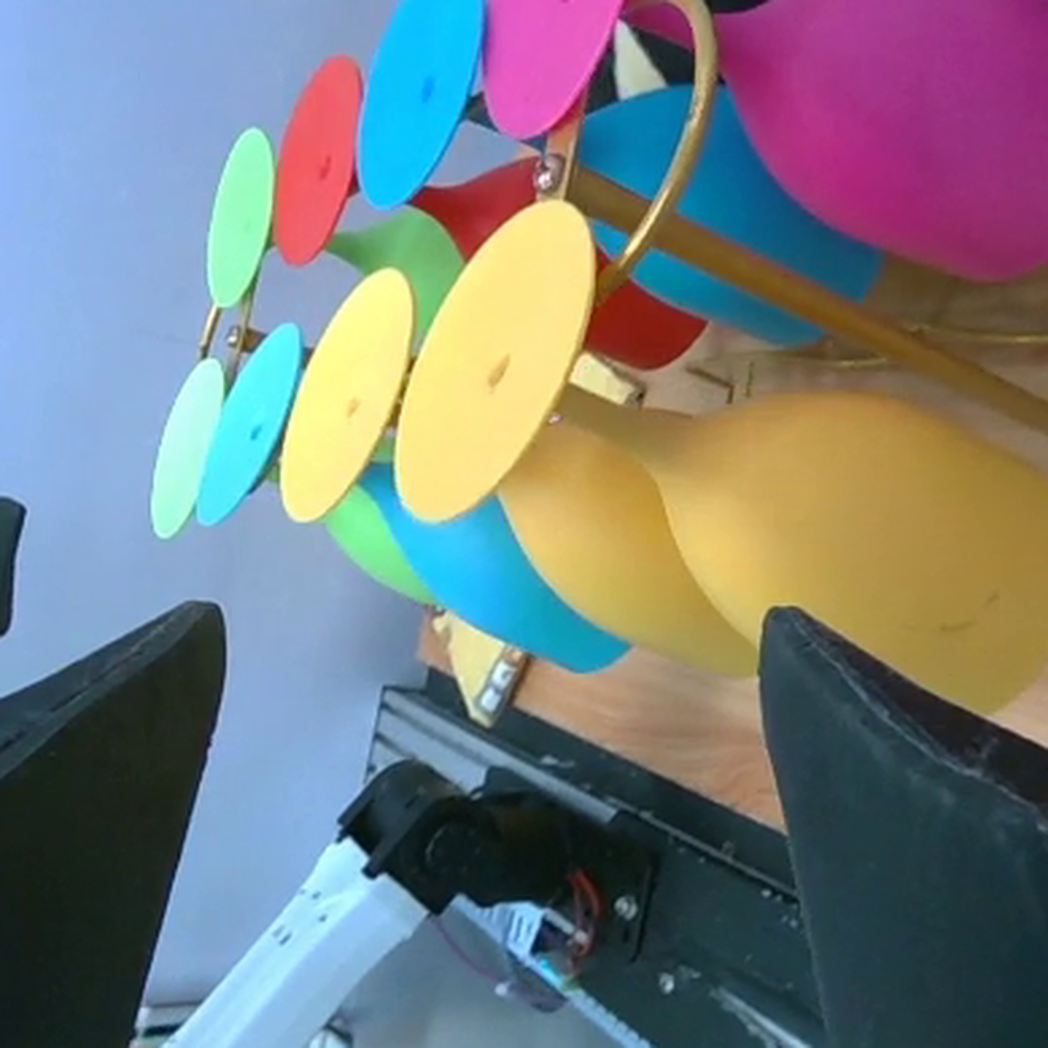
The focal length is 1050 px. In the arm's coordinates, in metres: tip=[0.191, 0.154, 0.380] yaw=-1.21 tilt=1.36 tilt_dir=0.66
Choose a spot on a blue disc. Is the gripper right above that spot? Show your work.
Blue disc: at (429, 49)
Where the gripper would land: right of the image
Offset right in the image ≈ -0.096 m
Offset up in the image ≈ 0.196 m
Image right, in the arm's axes = (cos(yaw), sin(yaw)) = (cos(-1.21), sin(-1.21)) = (0.353, -0.936)
Image up, in the arm's axes = (-sin(yaw), cos(yaw)) = (0.936, 0.353)
Move = offset right · image right + offset up · image up = -0.096 · (0.353, -0.936) + 0.196 · (0.936, 0.353) = (0.150, 0.159) m
Target = tip + move = (0.191, 0.154) + (0.150, 0.159) = (0.341, 0.313) m
Distance to move = √(0.150² + 0.159²) = 0.219 m
Lined up (within 0.02 m)? 0.219 ≥ 0.02, so no
